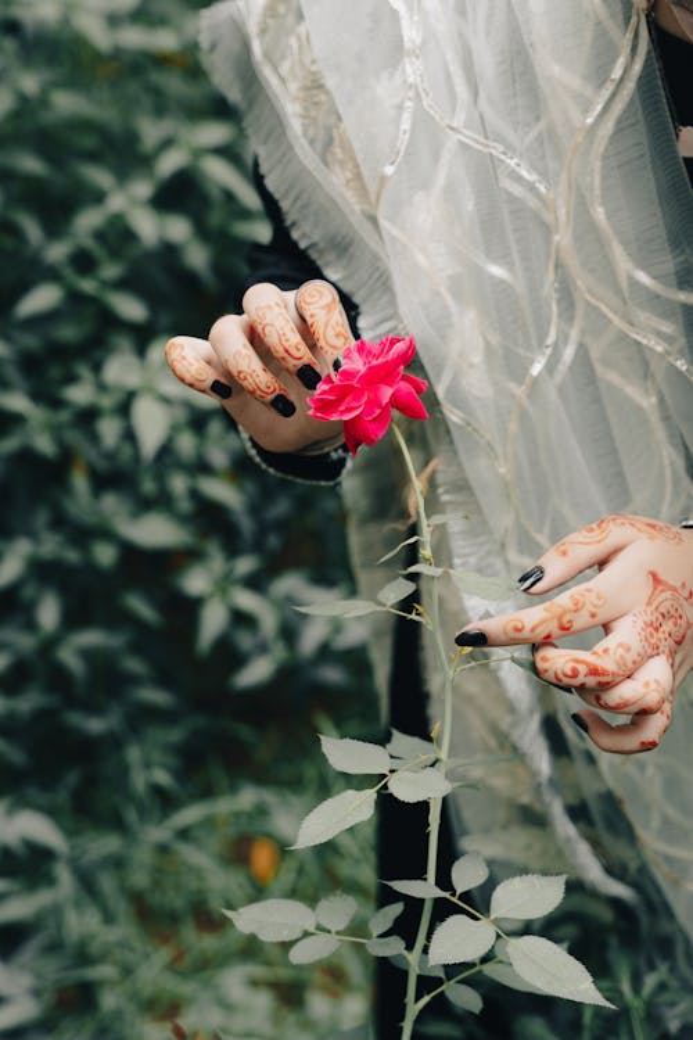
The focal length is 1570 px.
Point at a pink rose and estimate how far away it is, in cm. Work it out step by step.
Pixel: (370, 390)
Edge pixels: (325, 419), (415, 350)
Apparent size = sqrt((415 - 325)**2 + (419 - 350)**2) = 113 px
Actual size ~ 4.8 cm
Distance = focal length * actual size / apparent size = 1570 * 4.8 / 113 = 66.7 cm
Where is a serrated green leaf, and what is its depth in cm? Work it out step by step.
Pixel: (553, 969)
Edge pixels: (507, 942), (611, 1007)
Apparent size = sqrt((611 - 507)**2 + (1007 - 942)**2) = 123 px
Actual size ~ 5.0 cm
Distance = focal length * actual size / apparent size = 1570 * 5.0 / 123 = 63.8 cm
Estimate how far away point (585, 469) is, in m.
0.84
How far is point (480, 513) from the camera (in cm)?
87.7
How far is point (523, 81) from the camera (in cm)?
79.1
